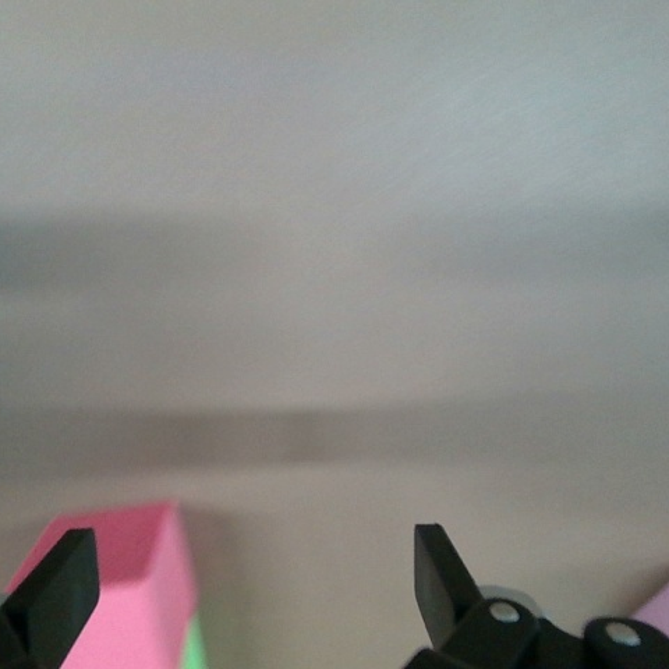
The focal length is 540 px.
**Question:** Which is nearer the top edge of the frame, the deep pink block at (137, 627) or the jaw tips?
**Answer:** the jaw tips

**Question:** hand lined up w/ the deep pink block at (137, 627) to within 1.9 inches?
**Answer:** no

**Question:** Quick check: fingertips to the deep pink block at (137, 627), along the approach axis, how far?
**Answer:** roughly 1.5 inches

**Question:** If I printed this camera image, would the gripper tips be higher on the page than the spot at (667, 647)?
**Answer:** yes

